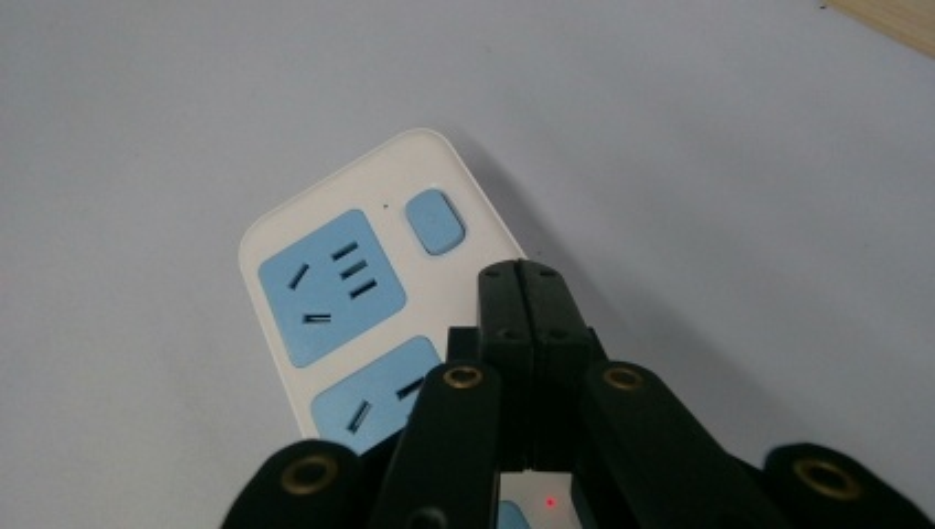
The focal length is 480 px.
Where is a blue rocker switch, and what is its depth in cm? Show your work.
Position in the image: (435, 223)
Endpoints: (414, 234), (454, 210)
Span in pixels = sqrt((454 - 414)^2 + (234 - 210)^2) = 47 px
Real span: about 1.2 cm
Depth = focal length * real span / span in pixels = 480 * 1.2 / 47 = 12.3 cm
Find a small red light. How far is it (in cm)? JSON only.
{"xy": [550, 503], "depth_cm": 8.0}
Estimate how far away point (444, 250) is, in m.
0.123
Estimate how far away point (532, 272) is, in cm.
9.5
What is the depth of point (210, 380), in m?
0.158
